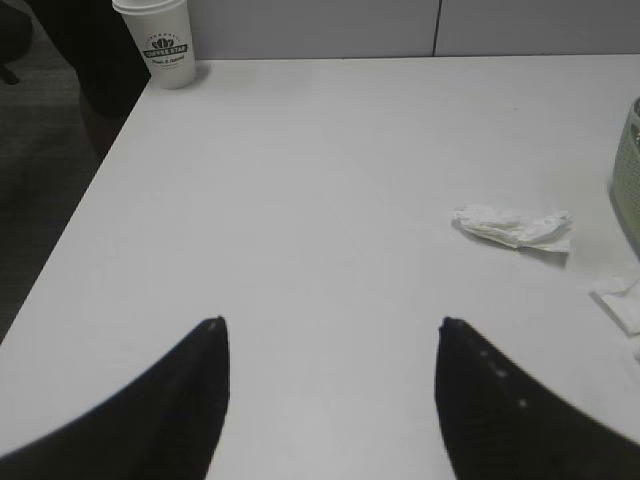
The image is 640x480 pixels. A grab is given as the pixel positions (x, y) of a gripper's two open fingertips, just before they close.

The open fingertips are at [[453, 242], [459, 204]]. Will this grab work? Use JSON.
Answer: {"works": false, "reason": "slips"}

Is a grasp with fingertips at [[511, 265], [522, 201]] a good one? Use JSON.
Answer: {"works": true}

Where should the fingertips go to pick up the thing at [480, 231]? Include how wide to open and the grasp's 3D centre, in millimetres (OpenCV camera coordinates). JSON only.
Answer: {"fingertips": [[501, 252], [516, 207]], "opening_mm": 65, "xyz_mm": [175, 3, 463]}

